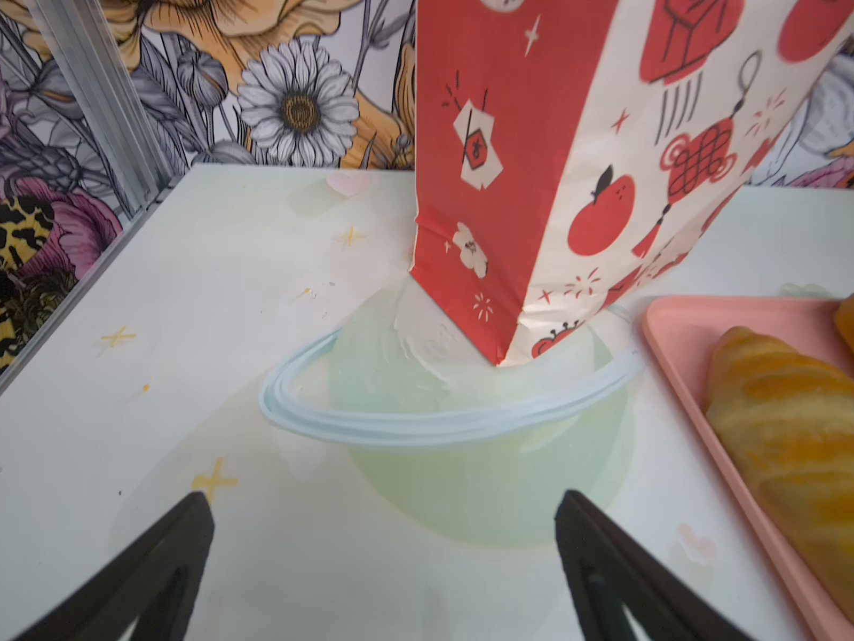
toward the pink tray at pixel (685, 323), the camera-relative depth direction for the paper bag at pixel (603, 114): farther
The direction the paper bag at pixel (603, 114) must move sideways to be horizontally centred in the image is left.
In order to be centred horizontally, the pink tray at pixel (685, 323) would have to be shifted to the left.
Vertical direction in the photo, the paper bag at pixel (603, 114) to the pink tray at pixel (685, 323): down.
